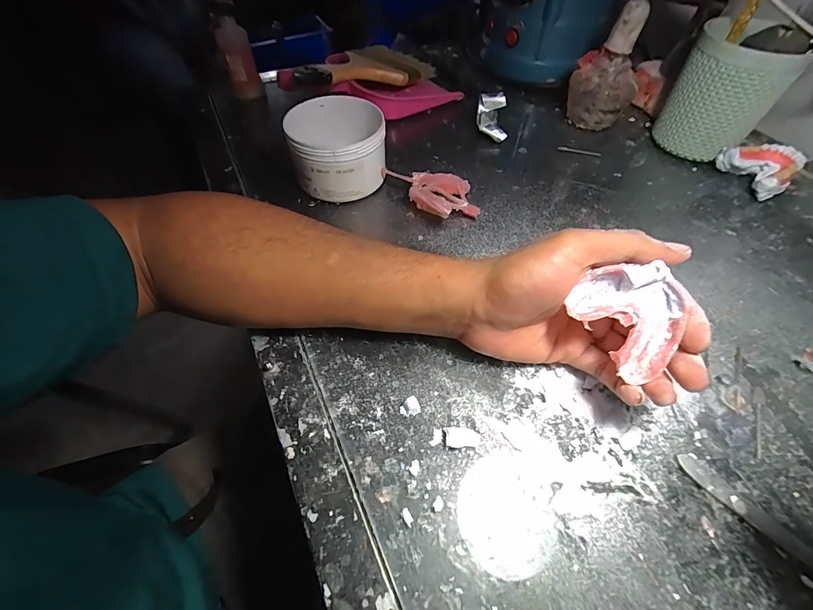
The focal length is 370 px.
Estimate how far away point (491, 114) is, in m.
0.424
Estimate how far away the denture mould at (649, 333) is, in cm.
21.2
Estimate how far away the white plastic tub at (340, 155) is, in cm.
36.1
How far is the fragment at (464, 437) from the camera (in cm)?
23.0
